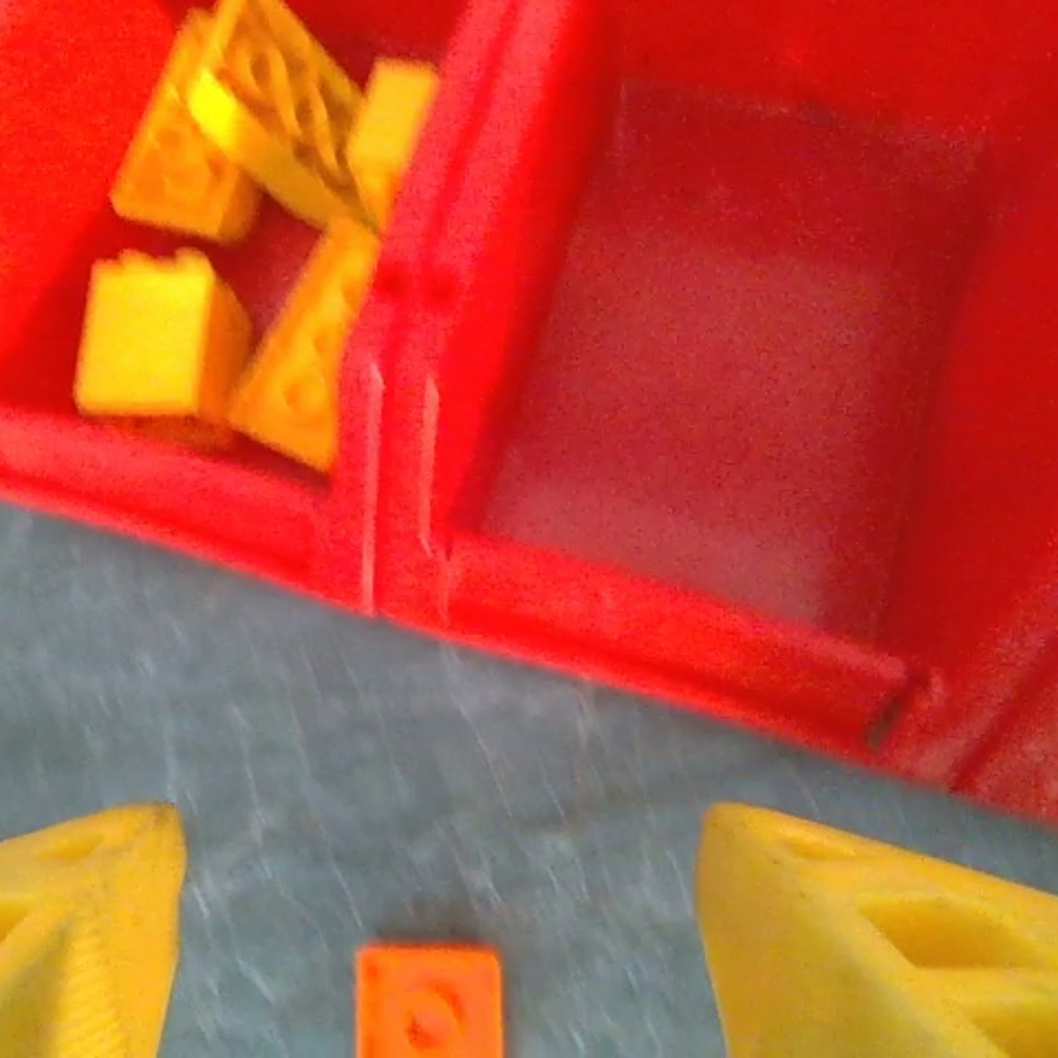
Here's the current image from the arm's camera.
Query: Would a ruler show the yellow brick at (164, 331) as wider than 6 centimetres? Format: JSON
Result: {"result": false}
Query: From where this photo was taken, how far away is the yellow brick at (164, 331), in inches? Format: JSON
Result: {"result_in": 8.4}
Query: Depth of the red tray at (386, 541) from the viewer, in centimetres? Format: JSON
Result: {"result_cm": 17.8}
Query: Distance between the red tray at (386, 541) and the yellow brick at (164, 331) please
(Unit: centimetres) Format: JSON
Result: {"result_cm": 8.5}
